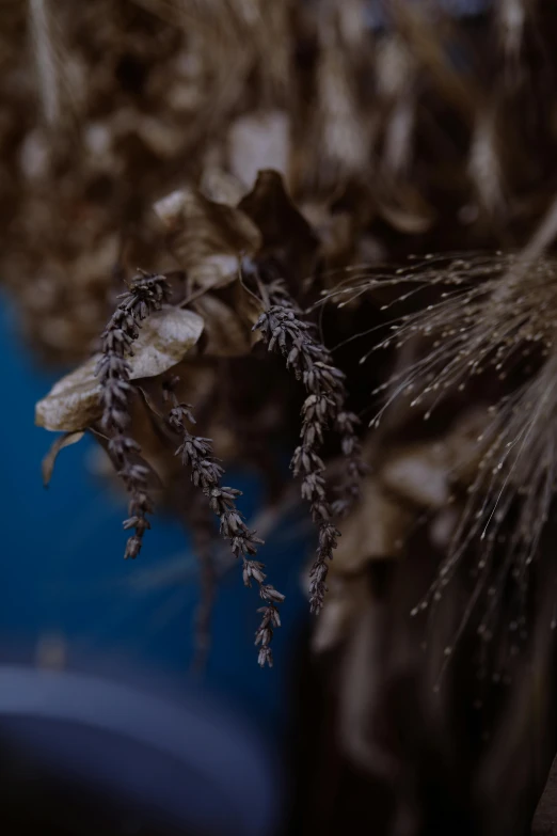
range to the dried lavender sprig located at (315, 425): 0.29 meters
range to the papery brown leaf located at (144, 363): 0.30 meters
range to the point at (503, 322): 0.34 meters
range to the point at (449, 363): 0.34 meters
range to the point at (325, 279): 0.35 meters
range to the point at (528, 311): 0.34 meters
